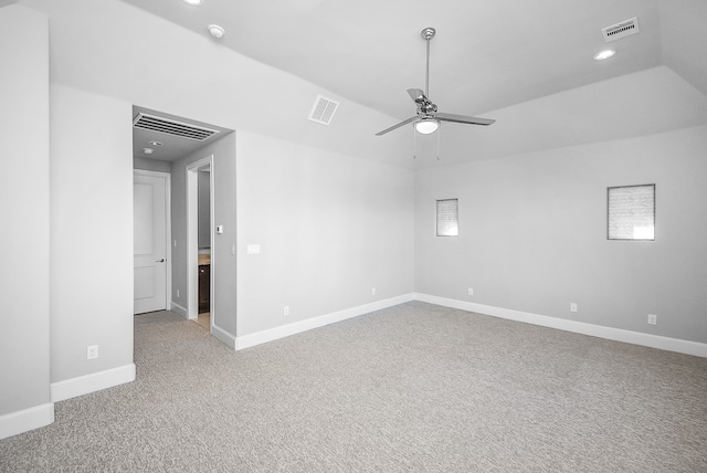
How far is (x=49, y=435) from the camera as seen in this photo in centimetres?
220

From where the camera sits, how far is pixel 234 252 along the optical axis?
3.91 m

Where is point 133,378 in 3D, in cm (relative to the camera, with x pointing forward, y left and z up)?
(302, 208, -134)

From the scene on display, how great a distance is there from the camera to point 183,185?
510 centimetres

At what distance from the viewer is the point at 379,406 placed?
260 centimetres

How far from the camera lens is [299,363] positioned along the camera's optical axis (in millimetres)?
3445

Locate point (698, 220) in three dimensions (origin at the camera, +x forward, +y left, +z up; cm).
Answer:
(366, -396, 18)

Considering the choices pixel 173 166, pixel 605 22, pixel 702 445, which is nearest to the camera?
pixel 702 445

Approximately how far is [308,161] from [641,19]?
12.0 ft

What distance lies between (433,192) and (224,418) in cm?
501

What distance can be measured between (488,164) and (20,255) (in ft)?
18.8

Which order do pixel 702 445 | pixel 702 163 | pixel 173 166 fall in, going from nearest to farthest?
pixel 702 445 → pixel 702 163 → pixel 173 166

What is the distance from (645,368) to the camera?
3.30 meters

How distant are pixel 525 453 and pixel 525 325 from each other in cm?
315

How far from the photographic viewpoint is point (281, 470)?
1.89m

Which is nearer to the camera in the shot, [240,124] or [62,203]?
[62,203]

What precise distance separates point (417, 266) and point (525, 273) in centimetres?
200

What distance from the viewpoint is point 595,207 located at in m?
4.35

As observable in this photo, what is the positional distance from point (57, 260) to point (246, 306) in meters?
1.84

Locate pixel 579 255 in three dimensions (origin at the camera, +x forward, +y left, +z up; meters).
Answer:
(4.51, -3.19, -0.27)

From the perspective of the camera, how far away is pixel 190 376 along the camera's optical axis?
3113 mm

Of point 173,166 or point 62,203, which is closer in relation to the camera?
point 62,203
